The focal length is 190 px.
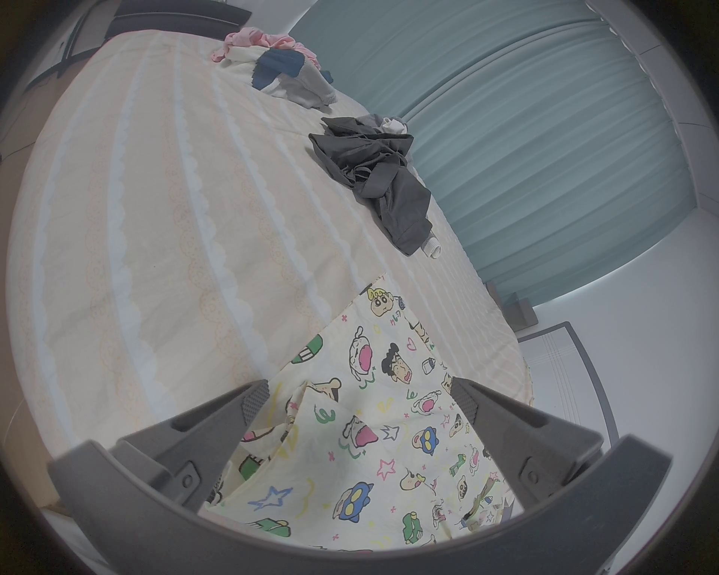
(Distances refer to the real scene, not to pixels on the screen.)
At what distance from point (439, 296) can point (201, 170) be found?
1.597 ft

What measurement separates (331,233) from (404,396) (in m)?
0.234

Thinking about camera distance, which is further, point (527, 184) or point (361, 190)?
point (527, 184)

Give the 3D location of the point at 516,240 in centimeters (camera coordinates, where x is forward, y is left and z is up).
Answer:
(113.3, -113.0, 33.7)

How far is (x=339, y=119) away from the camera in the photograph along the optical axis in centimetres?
40.2

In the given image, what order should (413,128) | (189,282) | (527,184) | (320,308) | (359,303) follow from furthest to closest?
(413,128) > (527,184) > (359,303) > (320,308) > (189,282)

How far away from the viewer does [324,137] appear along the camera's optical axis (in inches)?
11.26

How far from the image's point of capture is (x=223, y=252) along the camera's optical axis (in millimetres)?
145

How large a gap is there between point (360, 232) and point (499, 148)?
1.352m

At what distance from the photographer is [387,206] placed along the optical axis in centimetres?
33.3

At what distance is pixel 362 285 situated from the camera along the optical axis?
0.258 metres

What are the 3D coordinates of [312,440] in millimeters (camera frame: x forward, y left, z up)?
(106, 31, -101)

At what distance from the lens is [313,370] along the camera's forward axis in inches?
6.16

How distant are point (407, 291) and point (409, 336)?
90mm

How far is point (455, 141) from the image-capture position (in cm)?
101.9

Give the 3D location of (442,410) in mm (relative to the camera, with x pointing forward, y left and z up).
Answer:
(261, -131, -195)

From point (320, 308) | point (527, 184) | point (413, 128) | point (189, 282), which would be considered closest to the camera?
point (189, 282)

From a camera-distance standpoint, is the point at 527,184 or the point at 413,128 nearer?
the point at 527,184

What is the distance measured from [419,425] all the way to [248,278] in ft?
0.871

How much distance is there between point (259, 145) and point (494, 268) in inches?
64.35

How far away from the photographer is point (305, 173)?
0.271m

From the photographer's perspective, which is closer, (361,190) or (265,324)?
(265,324)

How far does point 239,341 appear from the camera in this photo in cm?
12.9
